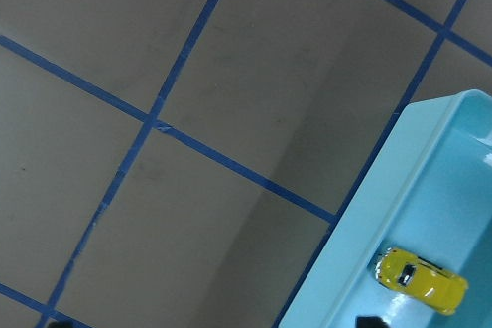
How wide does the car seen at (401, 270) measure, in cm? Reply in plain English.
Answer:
Width-wise, the car seen at (401, 270) comes in at 4.4 cm.
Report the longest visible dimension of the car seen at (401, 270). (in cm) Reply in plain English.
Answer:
In real life, the car seen at (401, 270) is about 10.6 cm long.
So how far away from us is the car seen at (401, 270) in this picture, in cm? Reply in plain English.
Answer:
The car seen at (401, 270) is at a depth of 49.9 cm.
